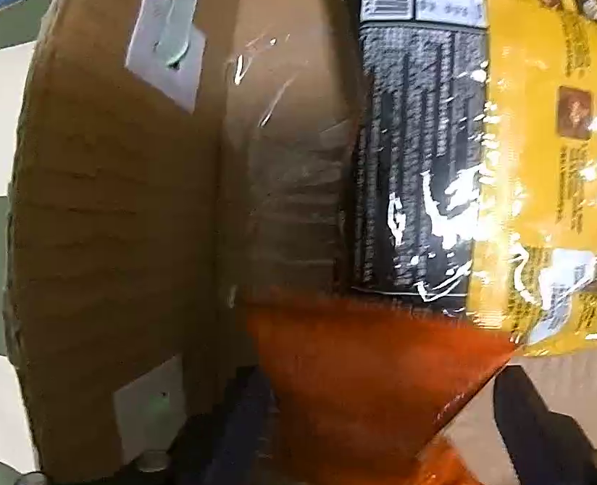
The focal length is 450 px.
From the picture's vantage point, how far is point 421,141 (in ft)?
0.384

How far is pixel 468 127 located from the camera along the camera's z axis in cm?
11.5

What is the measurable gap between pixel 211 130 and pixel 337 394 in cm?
10.0

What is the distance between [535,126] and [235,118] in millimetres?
106

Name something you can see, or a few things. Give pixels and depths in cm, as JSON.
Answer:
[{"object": "yellow pack", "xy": [549, 170], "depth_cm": 11.3}, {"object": "black pack", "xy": [411, 155], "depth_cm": 11.8}, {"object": "orange packet", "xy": [368, 394], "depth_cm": 11.7}]

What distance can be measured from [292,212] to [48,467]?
11.6cm

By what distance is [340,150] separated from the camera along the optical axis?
158mm

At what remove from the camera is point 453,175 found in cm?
11.7

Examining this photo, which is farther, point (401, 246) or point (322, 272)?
point (322, 272)

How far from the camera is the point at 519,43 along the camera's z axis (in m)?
0.111

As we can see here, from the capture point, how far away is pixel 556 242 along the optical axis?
115mm

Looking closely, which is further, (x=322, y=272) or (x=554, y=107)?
(x=322, y=272)

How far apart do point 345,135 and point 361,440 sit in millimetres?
103

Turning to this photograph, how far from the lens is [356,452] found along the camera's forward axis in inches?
4.59

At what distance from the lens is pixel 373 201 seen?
4.72 inches

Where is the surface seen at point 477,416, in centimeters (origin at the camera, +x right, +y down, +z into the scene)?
(6.8, 6.9, 15.5)

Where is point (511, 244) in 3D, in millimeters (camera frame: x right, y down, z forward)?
(60, 0, 116)

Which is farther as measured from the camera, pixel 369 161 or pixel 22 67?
pixel 22 67
